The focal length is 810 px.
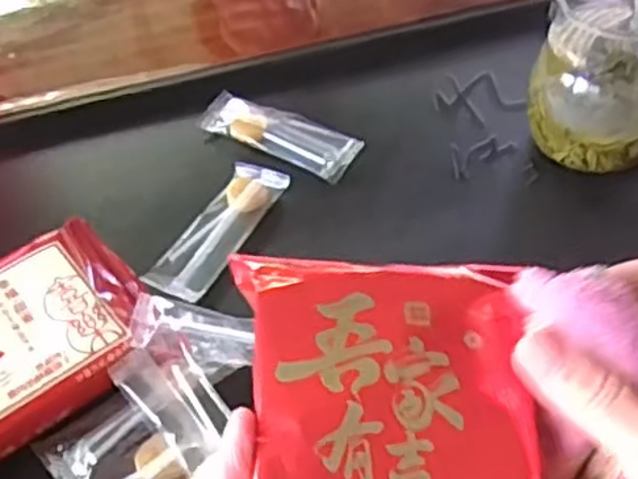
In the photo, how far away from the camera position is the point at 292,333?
27.3cm

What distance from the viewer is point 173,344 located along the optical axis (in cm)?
40.4

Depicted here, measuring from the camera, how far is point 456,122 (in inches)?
21.70

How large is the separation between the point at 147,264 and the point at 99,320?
2.66 inches

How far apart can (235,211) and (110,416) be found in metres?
0.153

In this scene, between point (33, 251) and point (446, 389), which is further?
point (33, 251)

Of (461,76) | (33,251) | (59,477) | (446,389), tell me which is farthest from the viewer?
(461,76)

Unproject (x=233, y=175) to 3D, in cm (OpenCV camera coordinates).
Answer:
(-5.5, -4.1, 51.8)

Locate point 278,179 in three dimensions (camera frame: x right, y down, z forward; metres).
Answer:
(-0.025, -0.038, 0.511)

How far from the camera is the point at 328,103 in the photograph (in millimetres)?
566

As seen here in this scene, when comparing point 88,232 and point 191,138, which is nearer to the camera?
point 88,232

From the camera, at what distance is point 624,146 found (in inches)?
18.98

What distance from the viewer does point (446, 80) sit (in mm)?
584

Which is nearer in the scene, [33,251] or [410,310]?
[410,310]

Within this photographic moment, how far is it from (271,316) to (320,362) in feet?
0.083

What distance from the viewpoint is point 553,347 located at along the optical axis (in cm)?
25.6

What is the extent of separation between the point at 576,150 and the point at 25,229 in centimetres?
36.2

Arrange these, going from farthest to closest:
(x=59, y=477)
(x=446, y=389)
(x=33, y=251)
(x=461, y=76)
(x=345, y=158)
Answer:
(x=461, y=76)
(x=345, y=158)
(x=33, y=251)
(x=59, y=477)
(x=446, y=389)

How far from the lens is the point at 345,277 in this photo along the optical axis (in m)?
0.285

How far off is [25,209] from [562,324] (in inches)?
16.31

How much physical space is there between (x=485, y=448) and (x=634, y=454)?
0.044 m

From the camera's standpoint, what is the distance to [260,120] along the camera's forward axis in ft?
1.815

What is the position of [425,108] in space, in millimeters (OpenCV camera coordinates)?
(73, -89, 563)
